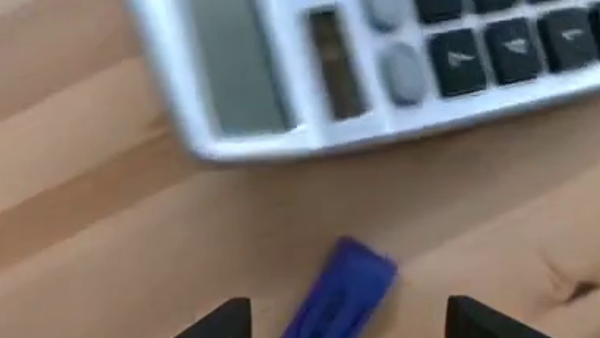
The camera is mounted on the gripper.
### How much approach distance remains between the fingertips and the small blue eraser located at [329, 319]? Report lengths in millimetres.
39 mm

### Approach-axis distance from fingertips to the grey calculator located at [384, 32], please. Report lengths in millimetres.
50 mm

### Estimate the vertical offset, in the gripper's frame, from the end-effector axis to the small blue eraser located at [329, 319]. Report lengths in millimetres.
24 mm down

